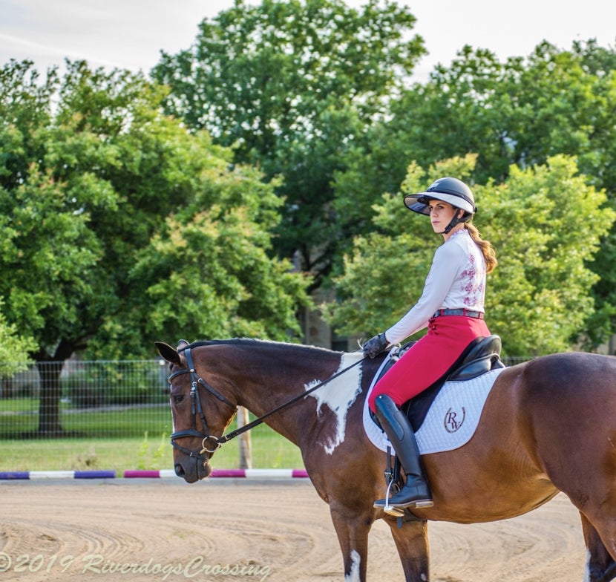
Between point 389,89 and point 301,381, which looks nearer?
point 301,381

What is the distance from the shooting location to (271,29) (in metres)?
36.9

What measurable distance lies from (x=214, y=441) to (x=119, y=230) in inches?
808

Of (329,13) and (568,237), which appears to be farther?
(329,13)

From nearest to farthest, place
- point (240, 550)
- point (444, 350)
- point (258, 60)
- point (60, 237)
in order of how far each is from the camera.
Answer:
point (444, 350) < point (240, 550) < point (60, 237) < point (258, 60)

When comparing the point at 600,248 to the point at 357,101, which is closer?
the point at 600,248

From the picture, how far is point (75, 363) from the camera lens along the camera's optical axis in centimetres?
1552

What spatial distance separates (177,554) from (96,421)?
8.88 m

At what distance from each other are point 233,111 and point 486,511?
3263cm

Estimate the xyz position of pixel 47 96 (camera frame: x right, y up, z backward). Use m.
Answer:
(-8.00, 5.97, -25.86)

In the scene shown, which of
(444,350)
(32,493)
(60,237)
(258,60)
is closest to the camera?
(444,350)

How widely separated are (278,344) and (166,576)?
8.19 feet

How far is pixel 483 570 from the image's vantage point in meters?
7.44

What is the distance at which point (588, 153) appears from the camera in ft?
91.6

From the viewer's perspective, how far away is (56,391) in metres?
16.1

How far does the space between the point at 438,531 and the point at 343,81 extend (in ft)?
96.9

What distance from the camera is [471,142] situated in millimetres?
29891

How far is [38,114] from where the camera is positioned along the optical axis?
25.0m

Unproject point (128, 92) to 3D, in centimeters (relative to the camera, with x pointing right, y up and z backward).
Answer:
(-561, 619, -2620)

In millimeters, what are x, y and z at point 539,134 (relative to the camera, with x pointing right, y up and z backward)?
(8096, 5471, -29453)

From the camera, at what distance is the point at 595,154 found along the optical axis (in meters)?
27.7

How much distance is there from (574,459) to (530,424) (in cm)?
31

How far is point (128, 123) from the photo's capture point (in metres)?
26.2
